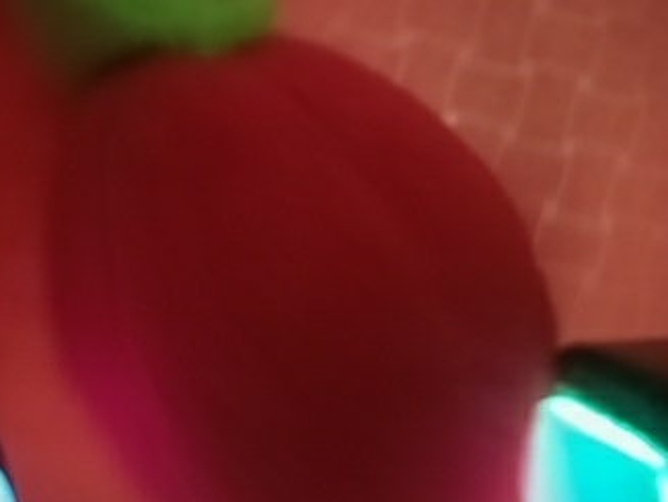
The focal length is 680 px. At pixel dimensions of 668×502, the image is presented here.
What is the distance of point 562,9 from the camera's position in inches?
3.49

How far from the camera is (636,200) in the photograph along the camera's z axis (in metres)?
0.10

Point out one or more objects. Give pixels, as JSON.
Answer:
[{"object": "strawberry", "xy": [292, 301]}]

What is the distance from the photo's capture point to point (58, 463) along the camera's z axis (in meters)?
0.09

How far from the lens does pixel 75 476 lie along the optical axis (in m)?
0.09
